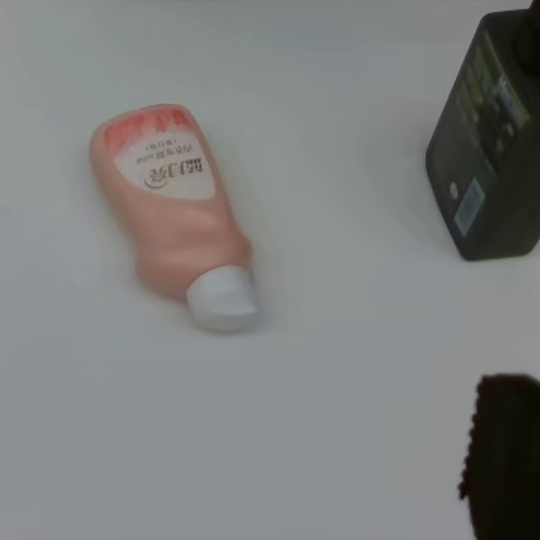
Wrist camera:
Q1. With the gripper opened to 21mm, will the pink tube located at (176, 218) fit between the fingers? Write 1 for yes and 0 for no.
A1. 0

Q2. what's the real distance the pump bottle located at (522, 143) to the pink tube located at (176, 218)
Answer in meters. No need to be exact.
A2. Looks like 0.14m.

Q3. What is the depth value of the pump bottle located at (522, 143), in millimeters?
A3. The camera is 353mm from the pump bottle located at (522, 143).

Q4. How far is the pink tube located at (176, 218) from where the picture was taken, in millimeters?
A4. Somewhere near 398mm.

